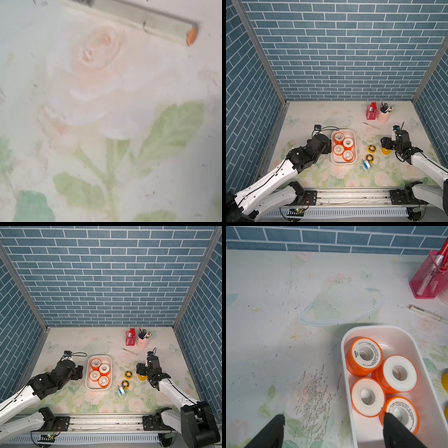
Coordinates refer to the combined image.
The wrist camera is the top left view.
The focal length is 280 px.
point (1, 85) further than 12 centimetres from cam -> Yes.
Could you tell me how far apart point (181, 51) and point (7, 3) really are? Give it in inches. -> About 7.6 inches.
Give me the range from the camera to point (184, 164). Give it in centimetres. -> About 17.5 centimetres.
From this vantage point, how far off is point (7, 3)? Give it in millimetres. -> About 311 millimetres.
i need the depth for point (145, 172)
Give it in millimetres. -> About 187 millimetres.
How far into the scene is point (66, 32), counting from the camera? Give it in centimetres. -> About 26.0 centimetres.
